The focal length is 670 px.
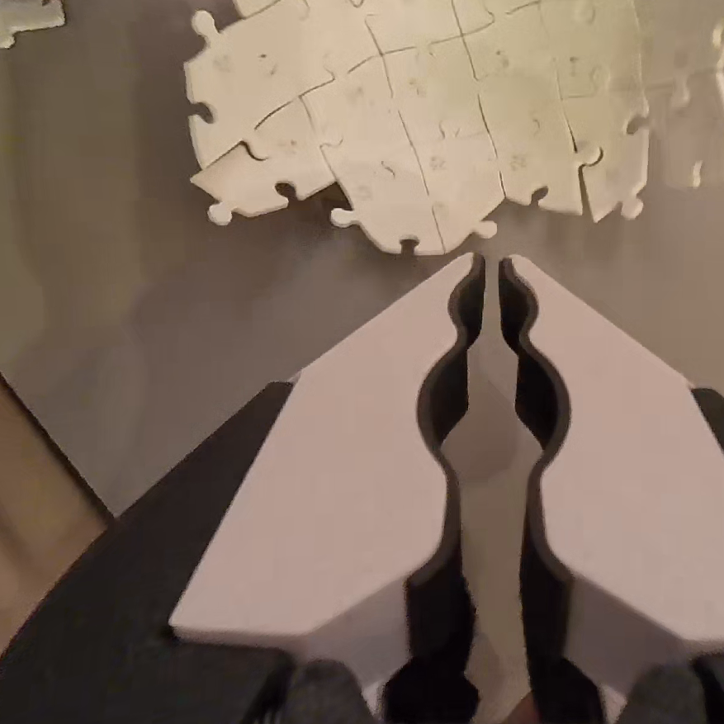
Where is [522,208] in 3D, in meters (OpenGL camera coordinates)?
(0.049, 0.046, -0.188)

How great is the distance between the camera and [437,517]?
7.6cm

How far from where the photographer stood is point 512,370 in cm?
18.2

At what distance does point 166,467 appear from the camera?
205mm

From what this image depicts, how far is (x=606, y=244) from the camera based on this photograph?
0.180m

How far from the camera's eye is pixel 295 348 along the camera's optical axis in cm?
20.0

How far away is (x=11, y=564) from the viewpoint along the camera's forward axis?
0.220 metres

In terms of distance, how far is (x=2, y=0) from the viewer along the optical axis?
0.237 meters

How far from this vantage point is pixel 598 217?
6.73 inches

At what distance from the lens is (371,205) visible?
0.185m
